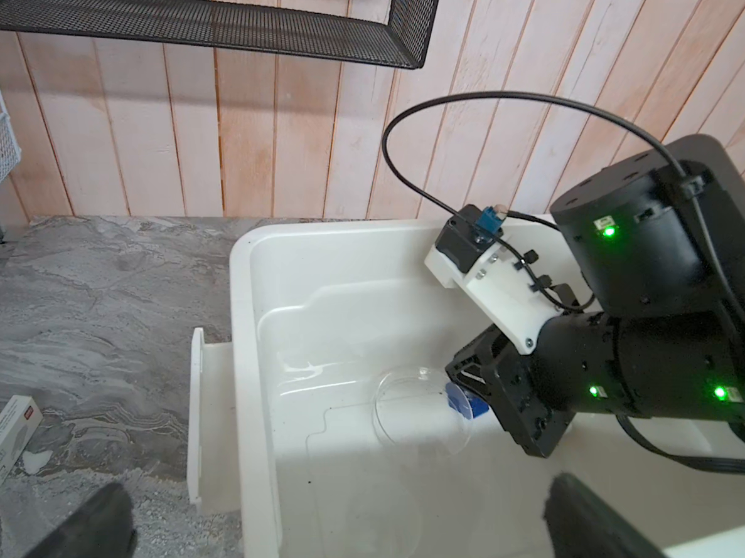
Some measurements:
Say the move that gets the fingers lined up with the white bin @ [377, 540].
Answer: 3.4 cm right; 24.2 cm down
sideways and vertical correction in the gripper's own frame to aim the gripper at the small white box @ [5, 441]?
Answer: 24.9 cm left; 16.9 cm down
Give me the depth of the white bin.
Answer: 32.9 cm
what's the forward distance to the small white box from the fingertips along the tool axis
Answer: 17.0 cm
